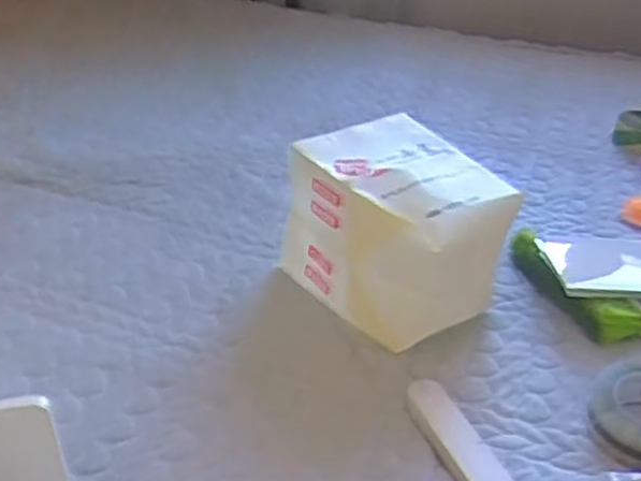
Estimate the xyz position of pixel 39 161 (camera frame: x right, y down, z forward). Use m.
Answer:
(-0.440, -0.124, 1.236)

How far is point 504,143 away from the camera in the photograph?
4.383 ft

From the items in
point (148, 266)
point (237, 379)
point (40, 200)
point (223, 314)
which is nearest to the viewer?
point (237, 379)

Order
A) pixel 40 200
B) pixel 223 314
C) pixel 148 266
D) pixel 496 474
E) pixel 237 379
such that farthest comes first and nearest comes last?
pixel 40 200 > pixel 148 266 > pixel 223 314 > pixel 237 379 > pixel 496 474

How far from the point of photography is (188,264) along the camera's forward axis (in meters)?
1.038

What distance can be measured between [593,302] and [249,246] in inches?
17.76

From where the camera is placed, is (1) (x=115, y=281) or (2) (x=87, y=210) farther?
(2) (x=87, y=210)

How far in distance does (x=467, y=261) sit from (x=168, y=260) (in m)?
0.414

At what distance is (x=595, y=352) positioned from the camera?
0.895m

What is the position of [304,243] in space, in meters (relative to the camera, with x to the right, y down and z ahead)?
(-0.020, 0.003, 0.978)

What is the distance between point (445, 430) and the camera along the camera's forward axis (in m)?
0.768

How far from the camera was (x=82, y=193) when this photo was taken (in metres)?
1.171

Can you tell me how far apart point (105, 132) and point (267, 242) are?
0.426m

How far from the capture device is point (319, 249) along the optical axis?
95.0 cm

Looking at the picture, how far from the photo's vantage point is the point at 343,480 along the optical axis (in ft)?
2.450

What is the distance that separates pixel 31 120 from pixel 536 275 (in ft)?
2.870

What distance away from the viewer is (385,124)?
99.1 cm

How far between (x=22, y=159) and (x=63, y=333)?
0.445 metres

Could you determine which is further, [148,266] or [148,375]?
[148,266]

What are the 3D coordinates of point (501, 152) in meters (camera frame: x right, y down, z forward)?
(0.307, -0.148, 1.312)

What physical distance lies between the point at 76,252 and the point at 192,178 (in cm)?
22.5

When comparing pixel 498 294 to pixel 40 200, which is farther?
pixel 40 200

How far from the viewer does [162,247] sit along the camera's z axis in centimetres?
106.1
